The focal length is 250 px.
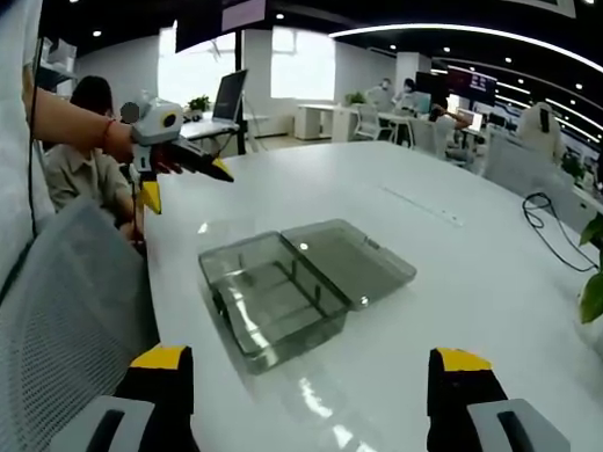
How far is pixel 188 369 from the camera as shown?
0.090 meters

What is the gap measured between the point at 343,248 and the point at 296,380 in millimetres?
196

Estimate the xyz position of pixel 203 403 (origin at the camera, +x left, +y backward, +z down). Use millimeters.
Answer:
(93, -169, 161)

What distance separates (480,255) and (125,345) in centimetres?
56.3

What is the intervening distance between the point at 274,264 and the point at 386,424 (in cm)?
25.1

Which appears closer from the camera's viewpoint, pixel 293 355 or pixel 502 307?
pixel 293 355

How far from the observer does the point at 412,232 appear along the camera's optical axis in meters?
0.433

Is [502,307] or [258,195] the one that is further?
[258,195]

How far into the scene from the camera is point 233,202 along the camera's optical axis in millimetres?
533

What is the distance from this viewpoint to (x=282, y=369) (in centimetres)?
21.0

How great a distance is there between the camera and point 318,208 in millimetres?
510

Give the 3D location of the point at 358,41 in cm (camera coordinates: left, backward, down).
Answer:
(-135.2, -472.4, -464.6)

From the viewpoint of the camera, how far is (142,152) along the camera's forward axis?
0.290 meters

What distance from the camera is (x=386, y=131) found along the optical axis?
3.426 metres

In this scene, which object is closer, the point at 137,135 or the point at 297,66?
the point at 137,135

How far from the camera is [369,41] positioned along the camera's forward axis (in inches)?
183.74

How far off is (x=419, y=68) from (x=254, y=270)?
605.5 cm

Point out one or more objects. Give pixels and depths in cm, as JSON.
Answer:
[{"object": "box", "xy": [277, 307], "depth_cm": 27.8}]
